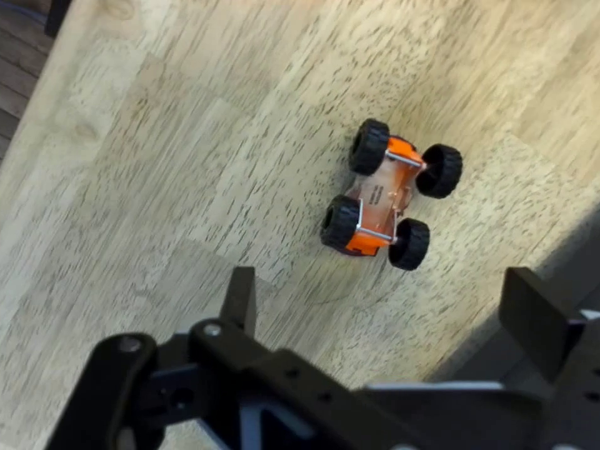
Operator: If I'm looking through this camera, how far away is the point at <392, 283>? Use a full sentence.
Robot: From the viewpoint of this photo, the point at <392, 283> is 29.3 cm away.
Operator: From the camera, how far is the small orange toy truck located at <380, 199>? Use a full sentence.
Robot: From where the picture was taken, the small orange toy truck located at <380, 199> is about 26.3 cm away.
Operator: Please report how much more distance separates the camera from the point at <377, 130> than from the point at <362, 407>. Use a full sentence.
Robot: The depth gap between the point at <362, 407> and the farther point at <377, 130> is 15.7 cm.
